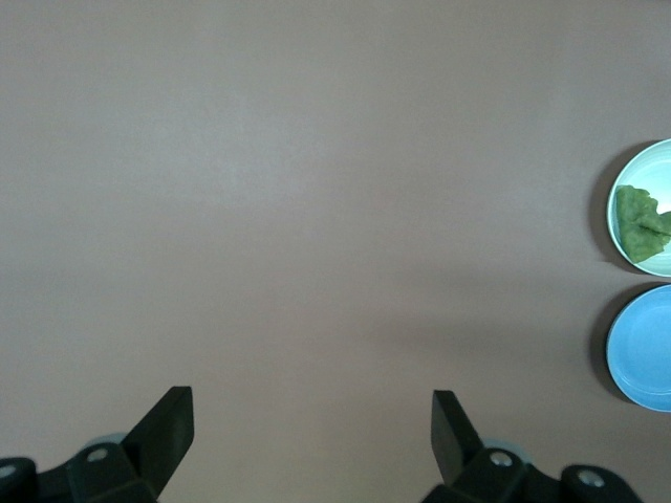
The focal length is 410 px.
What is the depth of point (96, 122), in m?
0.605
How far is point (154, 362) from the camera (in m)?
0.643
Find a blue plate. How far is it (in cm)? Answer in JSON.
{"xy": [640, 337], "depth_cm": 61.9}
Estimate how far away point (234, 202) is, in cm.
61.4
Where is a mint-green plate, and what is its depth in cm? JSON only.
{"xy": [646, 172], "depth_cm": 59.0}
